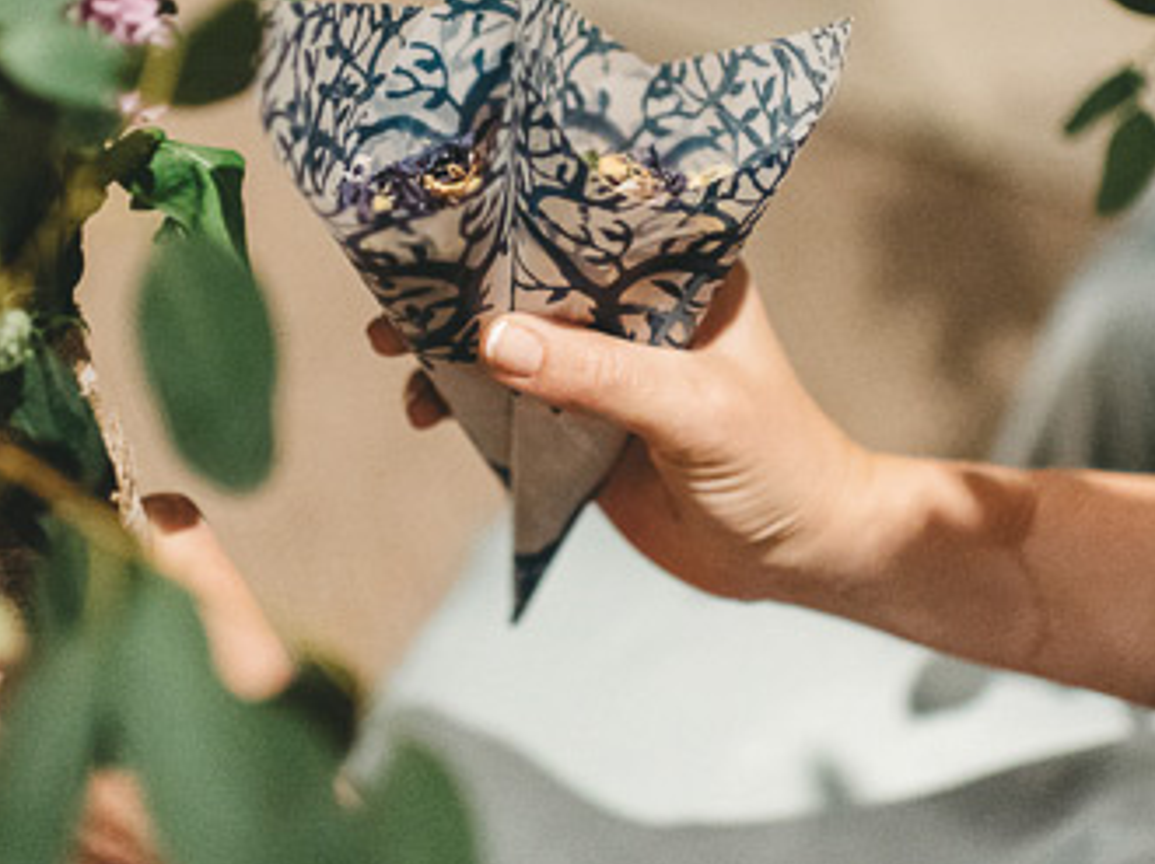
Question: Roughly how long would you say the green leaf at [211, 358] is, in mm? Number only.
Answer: 52

